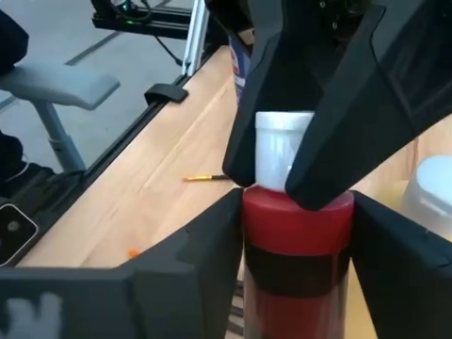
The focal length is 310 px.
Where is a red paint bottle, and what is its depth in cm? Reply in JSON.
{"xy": [297, 240], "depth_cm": 8.4}
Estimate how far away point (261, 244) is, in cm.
8.8
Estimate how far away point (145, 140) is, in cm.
37.9
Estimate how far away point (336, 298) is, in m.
0.093
